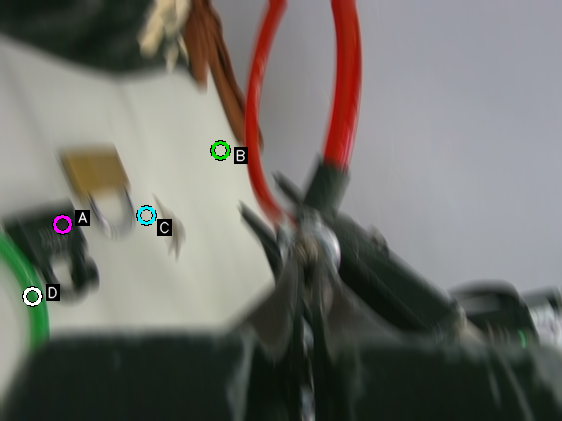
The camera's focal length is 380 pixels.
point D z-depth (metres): 0.35
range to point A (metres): 0.38
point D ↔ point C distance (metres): 0.17
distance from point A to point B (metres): 0.36
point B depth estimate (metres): 0.70
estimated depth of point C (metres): 0.50
